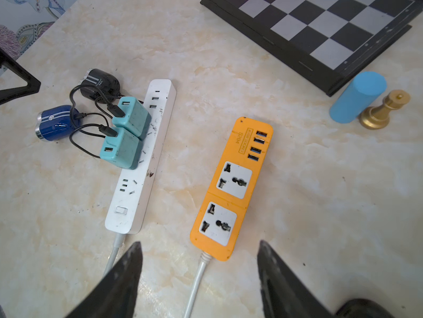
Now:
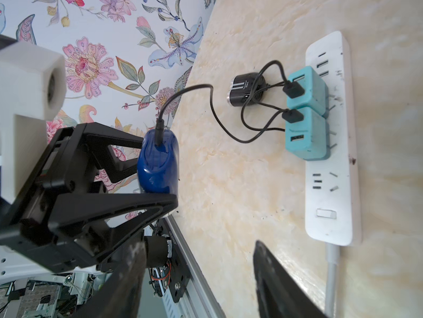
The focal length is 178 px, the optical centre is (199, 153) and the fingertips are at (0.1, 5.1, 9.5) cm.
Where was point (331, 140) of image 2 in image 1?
[141, 156]
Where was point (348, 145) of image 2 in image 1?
[149, 163]
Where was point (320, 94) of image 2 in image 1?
[139, 121]
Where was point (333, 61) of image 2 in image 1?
[161, 100]
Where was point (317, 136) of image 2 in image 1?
[124, 151]
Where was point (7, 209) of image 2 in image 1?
out of view
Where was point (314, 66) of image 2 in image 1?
[150, 97]
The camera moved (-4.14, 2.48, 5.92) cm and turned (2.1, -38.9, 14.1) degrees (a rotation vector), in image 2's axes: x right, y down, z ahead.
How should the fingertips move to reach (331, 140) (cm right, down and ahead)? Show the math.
Same point in image 1: (141, 156)
Lens distortion: small
With the camera's turn undone = (141, 156) rotated by (-2.1, 38.9, -14.1) degrees = (269, 162)
Disparity in x = 269 − 331 = -62 px
Pixels from centre = 269 − 199 = 70 px
Depth = (focal length × move right − pixels from centre × move ahead) ÷ disparity = (178 × (-4.14) − 70 × 5.92) ÷ (-62) = (-736.92 − 414.4) ÷ (-62) = -1151.32 ÷ (-62) = 18.6 cm
Right of the camera ≈ 13.9 cm
Down from the camera ≈ -1.2 cm
From the fingertips = (right, down, depth) − fingertips = (13.9, -1.2, 18.6) − (0.1, 5.1, 9.5) = (13.8, -6.3, 9.1) cm
Would the fingertips close on that exact spot? no
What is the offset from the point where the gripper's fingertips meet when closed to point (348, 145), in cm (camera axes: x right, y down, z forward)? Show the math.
Same point in image 1: (149, 163)
Lens distortion: small
With the camera's turn undone = (149, 163) rotated by (-2.1, 38.9, -14.1) degrees = (279, 167)
Disparity in x = 279 − 348 = -69 px
Pixels from centre = 279 − 199 = 80 px
Depth = (focal length × move right − pixels from centre × move ahead) ÷ disparity = (178 × (-4.14) − 80 × 5.92) ÷ (-69) = (-736.92 − 473.6) ÷ (-69) = -1210.52 ÷ (-69) = 17.5 cm
Right of the camera ≈ 14.7 cm
Down from the camera ≈ -0.6 cm
From the fingertips = (right, down, depth) − fingertips = (14.7, -0.6, 17.5) − (0.1, 5.1, 9.5) = (14.6, -5.7, 8.0) cm
Would the fingertips close on that exact spot? no
